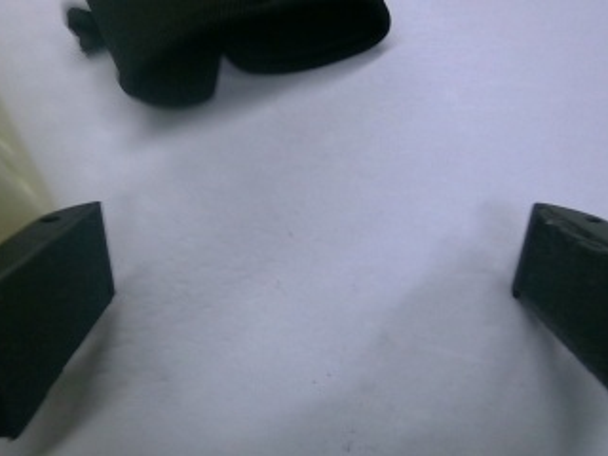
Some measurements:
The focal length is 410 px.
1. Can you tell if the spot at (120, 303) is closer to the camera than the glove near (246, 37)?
Yes.
